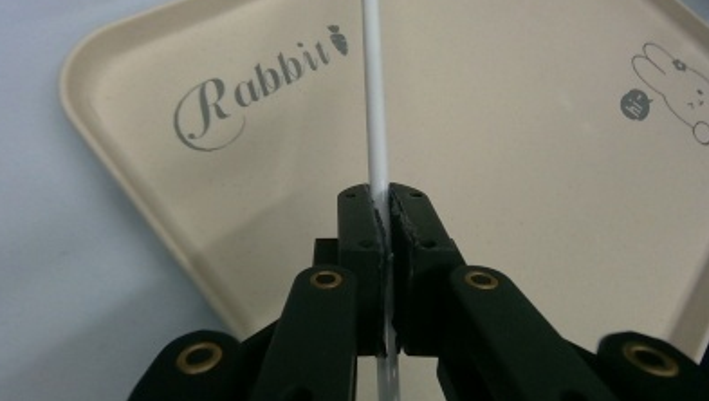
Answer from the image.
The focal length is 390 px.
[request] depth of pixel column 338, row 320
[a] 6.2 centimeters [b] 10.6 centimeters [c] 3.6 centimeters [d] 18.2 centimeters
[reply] a
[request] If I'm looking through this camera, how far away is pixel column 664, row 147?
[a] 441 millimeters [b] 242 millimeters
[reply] b
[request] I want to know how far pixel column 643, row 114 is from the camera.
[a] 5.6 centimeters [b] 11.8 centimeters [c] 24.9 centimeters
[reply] c
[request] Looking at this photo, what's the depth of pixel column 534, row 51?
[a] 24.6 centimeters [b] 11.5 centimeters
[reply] a
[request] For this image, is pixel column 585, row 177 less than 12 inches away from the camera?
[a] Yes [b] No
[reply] a
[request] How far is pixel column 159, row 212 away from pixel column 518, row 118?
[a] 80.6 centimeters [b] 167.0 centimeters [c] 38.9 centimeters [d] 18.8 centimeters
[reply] d
